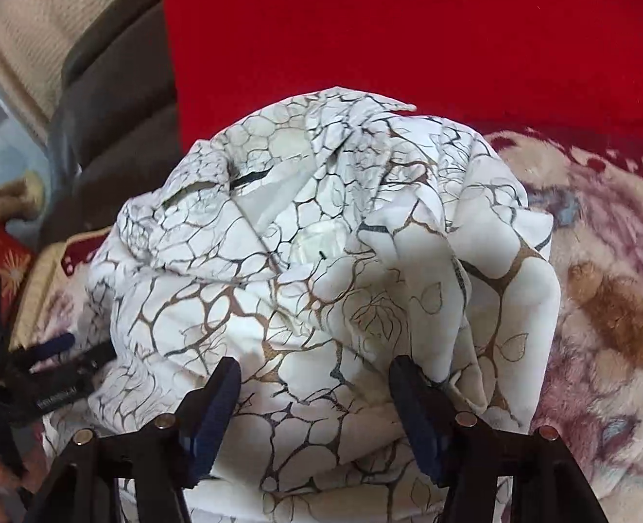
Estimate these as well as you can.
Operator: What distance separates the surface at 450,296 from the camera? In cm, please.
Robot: 9.4 centimetres from the camera.
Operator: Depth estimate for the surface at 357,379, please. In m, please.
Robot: 0.117 metres, roughly.
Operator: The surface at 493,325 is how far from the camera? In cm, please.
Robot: 9.6 centimetres or so.
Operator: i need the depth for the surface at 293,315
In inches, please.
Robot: Approximately 5.5 inches.
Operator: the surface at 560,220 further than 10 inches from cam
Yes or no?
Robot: No
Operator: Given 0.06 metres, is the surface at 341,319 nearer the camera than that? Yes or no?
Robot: No
